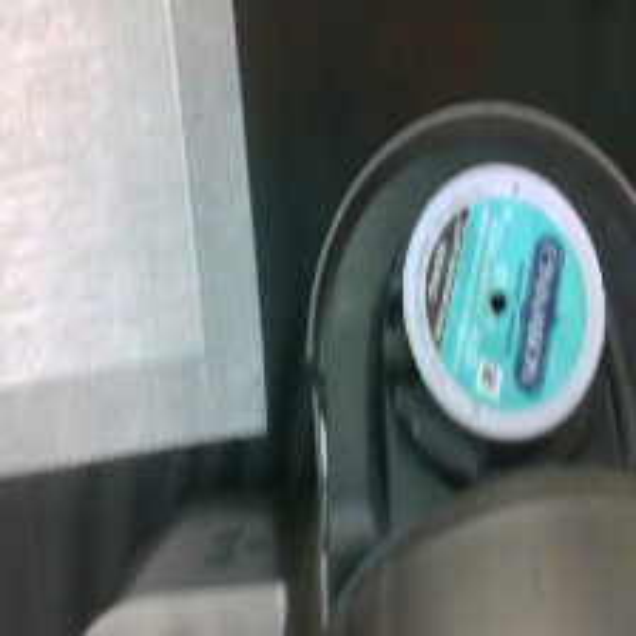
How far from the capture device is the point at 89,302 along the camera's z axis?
48.8cm

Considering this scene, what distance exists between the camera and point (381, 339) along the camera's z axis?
203 mm

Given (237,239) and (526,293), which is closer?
(526,293)

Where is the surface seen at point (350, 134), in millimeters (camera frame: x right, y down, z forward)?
(15, -82, 463)

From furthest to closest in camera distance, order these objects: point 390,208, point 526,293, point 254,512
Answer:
point 254,512, point 390,208, point 526,293

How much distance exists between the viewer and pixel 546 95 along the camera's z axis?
0.452 meters

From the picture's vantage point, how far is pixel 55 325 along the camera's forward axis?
49.1 centimetres

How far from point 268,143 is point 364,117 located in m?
0.066

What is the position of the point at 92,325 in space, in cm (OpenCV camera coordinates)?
(-16.4, 0.3, 48.9)

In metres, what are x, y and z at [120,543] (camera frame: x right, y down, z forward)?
(-0.148, 0.107, 0.501)

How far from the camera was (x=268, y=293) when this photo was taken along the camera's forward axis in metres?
0.477

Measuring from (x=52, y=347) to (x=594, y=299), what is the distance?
407 mm

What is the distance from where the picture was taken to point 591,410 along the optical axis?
7.25 inches

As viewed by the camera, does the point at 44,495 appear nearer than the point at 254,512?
No

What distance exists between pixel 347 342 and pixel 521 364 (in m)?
0.051

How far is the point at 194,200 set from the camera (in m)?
0.476

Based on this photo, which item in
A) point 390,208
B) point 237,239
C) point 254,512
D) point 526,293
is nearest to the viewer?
point 526,293

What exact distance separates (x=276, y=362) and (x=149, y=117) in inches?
5.50

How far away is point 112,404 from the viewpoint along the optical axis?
0.493 m

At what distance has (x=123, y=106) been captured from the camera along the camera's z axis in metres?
0.473

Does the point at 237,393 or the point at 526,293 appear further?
the point at 237,393

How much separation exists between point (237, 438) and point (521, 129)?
314mm

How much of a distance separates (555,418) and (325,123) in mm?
313
